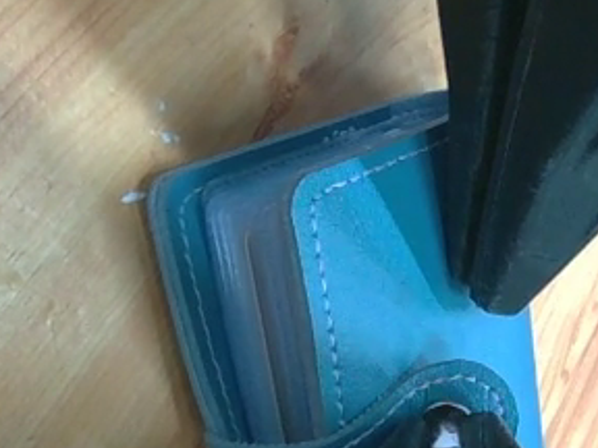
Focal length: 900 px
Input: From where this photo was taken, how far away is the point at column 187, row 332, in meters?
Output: 0.140 meters.
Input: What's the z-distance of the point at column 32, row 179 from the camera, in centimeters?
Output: 12.7 centimeters.
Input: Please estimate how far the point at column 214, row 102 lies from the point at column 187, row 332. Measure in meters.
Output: 0.037 meters.
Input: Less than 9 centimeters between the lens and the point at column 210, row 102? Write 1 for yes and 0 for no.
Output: 0
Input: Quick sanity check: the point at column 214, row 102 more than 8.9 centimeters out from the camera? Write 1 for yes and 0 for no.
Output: 1
